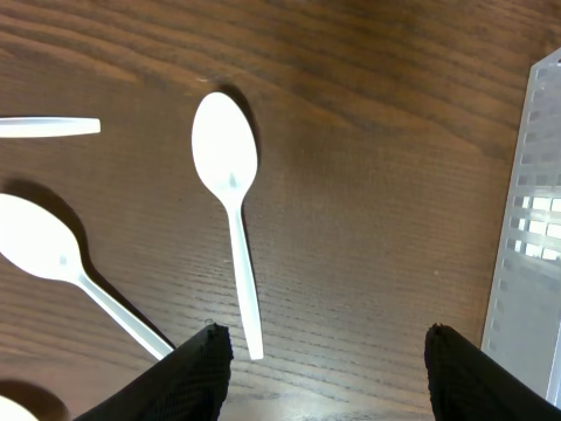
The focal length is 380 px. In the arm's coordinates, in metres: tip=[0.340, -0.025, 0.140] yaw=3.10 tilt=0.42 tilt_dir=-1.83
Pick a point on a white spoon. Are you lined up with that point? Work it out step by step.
White spoon: pixel (223, 147)
Where the gripper would land: (301, 251)
Offset right in the image ~ -0.048 m
Offset up in the image ~ 0.064 m
Image right, in the arm's axes = (cos(yaw), sin(yaw)) = (cos(3.10), sin(3.10)) = (-0.999, 0.042)
Image up, in the arm's axes = (-sin(yaw), cos(yaw)) = (-0.042, -0.999)
Move = offset right * image right + offset up * image up = -0.048 * (-0.999, 0.042) + 0.064 * (-0.042, -0.999) = (0.045, -0.066) m
Target = tip + move = (0.340, -0.025) + (0.045, -0.066) = (0.385, -0.091) m
Distance to move = sqrt(0.045**2 + (-0.066)**2) = 0.080 m
Lined up (within 0.02 m)? 0.080 >= 0.02, so no
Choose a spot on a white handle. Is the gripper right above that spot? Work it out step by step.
White handle: pixel (15, 126)
Where the gripper would land: (301, 251)
Offset right in the image ~ -0.171 m
Offset up in the image ~ 0.075 m
Image right, in the arm's axes = (cos(yaw), sin(yaw)) = (cos(3.10), sin(3.10)) = (-0.999, 0.042)
Image up, in the arm's axes = (-sin(yaw), cos(yaw)) = (-0.042, -0.999)
Move = offset right * image right + offset up * image up = -0.171 * (-0.999, 0.042) + 0.075 * (-0.042, -0.999) = (0.168, -0.082) m
Target = tip + move = (0.340, -0.025) + (0.168, -0.082) = (0.508, -0.107) m
Distance to move = sqrt(0.168**2 + (-0.082)**2) = 0.187 m
Lined up (within 0.02 m)? 0.187 >= 0.02, so no
